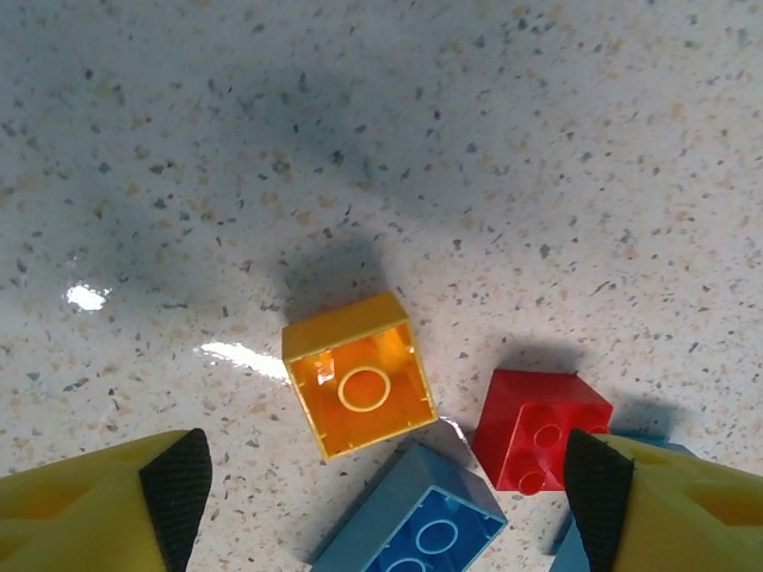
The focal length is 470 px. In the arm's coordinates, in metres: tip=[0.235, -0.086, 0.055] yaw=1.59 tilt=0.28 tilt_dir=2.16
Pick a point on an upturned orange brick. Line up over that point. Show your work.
Upturned orange brick: at (358, 377)
Spot straight below the gripper: (363, 387)
Offset right in the image ≈ -0.001 m
Offset up in the image ≈ 0.001 m
Image right, in the arm's axes = (cos(yaw), sin(yaw)) = (cos(1.59), sin(1.59)) = (-0.019, 1.000)
Image up, in the arm's axes = (-sin(yaw), cos(yaw)) = (-1.000, -0.019)
Move = offset right × image right + offset up × image up = -0.001 × (-0.019, 1.000) + 0.001 × (-1.000, -0.019) = (-0.001, -0.001) m
New position = tip + move = (0.235, -0.086) + (-0.001, -0.001) = (0.234, -0.087) m
Distance to move = √((-0.001)² + (-0.001)²) = 0.001 m
Already lined up (within 0.02 m)? 0.001 < 0.02, so yes
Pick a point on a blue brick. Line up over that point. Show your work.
Blue brick: at (411, 524)
Spot straight below the gripper: (363, 387)
Offset right in the image ≈ 0.013 m
Offset up in the image ≈ -0.047 m
Image right, in the arm's axes = (cos(yaw), sin(yaw)) = (cos(1.59), sin(1.59)) = (-0.019, 1.000)
Image up, in the arm's axes = (-sin(yaw), cos(yaw)) = (-1.000, -0.019)
Move = offset right × image right + offset up × image up = 0.013 × (-0.019, 1.000) + (-0.047) × (-1.000, -0.019) = (0.047, 0.014) m
New position = tip + move = (0.235, -0.086) + (0.047, 0.014) = (0.282, -0.072) m
Distance to move = √(0.047² + 0.014²) = 0.049 m
Already lined up (within 0.02 m)? 0.049 ≥ 0.02, so no
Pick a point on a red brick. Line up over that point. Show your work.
Red brick: at (544, 429)
Spot straight below the gripper: (363, 387)
Offset right in the image ≈ 0.053 m
Offset up in the image ≈ -0.020 m
Image right, in the arm's axes = (cos(yaw), sin(yaw)) = (cos(1.59), sin(1.59)) = (-0.019, 1.000)
Image up, in the arm's axes = (-sin(yaw), cos(yaw)) = (-1.000, -0.019)
Move = offset right × image right + offset up × image up = 0.053 × (-0.019, 1.000) + (-0.020) × (-1.000, -0.019) = (0.019, 0.053) m
New position = tip + move = (0.235, -0.086) + (0.019, 0.053) = (0.254, -0.033) m
Distance to move = √(0.019² + 0.053²) = 0.056 m
Already lined up (within 0.02 m)? 0.056 ≥ 0.02, so no
